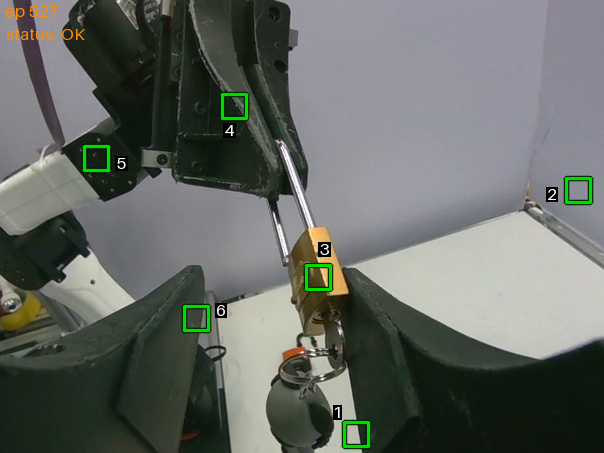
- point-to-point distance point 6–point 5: 0.243 m
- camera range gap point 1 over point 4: 0.404 m
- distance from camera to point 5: 0.325 m
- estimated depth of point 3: 0.127 m
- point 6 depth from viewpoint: 0.140 m
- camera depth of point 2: 0.819 m
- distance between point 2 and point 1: 0.631 m
